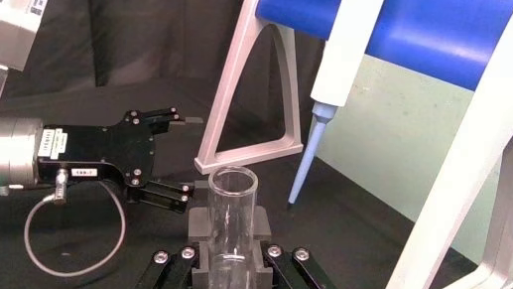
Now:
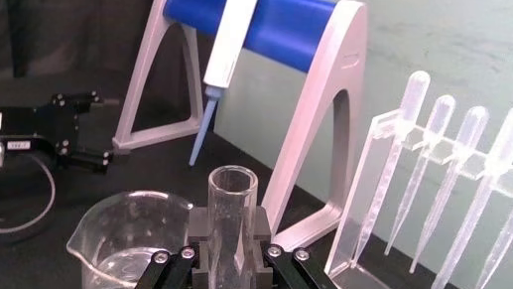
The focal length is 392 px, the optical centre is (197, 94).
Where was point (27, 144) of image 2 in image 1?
[93, 171]
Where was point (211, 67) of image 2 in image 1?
[320, 77]
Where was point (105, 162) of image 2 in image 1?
[184, 197]
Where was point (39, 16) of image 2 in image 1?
[121, 23]
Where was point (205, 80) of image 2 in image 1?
[313, 95]
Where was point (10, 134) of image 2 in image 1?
[74, 159]
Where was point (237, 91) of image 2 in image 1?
hidden
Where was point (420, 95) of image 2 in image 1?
out of view
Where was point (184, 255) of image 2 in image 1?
on the gripper
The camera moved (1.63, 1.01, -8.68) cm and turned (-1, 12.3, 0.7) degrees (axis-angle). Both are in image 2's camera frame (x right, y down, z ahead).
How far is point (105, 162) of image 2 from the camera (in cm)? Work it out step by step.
Match in image 1: (184, 197)
Lens distortion: small
With the camera's turn undone = (184, 197) rotated by (1, -12.3, -0.7) degrees = (99, 193)
Shift in y = 193 − 162 = 31 px
Pixels from centre = 193 − 94 = 99 px
Depth = (focal length × move down − pixels from centre × move ahead) ÷ shift = (392 × 1.01 − 99 × (-8.68)) ÷ 31 = (395.92 − (-859.32)) ÷ 31 = 1255.24 ÷ 31 = 40.5 cm
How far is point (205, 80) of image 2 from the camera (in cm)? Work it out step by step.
Match in image 1: (313, 95)
Lens distortion: small
With the camera's turn undone = (313, 95) rotated by (1, -12.3, -0.7) degrees = (226, 87)
Shift in x = 226 − 205 = 21 px
Pixels from centre = 226 − 197 = 29 px
Depth = (focal length × move right − pixels from centre × move ahead) ÷ shift = (392 × 1.63 − 29 × (-8.68)) ÷ 21 = (638.96 − (-251.72)) ÷ 21 = 890.68 ÷ 21 = 42.4 cm
